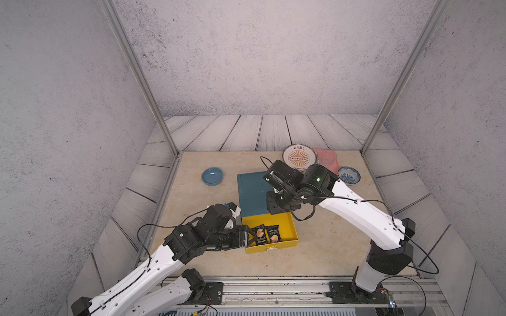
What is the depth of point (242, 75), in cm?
92.3
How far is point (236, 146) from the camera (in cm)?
124.6
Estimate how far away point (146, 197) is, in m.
0.96
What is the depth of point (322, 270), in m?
0.81
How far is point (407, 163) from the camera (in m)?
0.91
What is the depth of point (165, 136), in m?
1.14
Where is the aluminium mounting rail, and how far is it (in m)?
(238, 292), 0.761 m
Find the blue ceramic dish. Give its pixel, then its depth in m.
(212, 176), 1.102 m
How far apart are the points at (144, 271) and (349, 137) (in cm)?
117.3
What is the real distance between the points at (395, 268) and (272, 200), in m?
0.33
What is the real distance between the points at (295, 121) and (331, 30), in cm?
44.4
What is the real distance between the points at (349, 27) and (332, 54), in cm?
10.6
